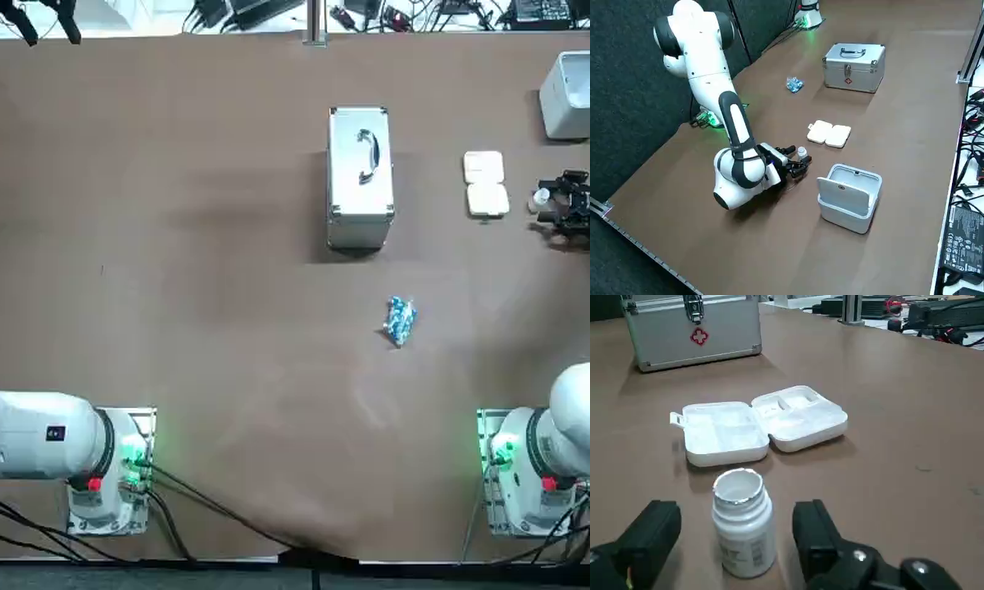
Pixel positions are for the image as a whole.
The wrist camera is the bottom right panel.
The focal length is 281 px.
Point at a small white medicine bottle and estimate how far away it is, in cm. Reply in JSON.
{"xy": [743, 533], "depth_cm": 13.8}
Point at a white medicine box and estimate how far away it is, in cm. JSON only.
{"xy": [759, 424], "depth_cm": 28.5}
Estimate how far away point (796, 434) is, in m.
0.255
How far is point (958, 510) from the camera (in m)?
0.184
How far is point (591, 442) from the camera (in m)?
0.315
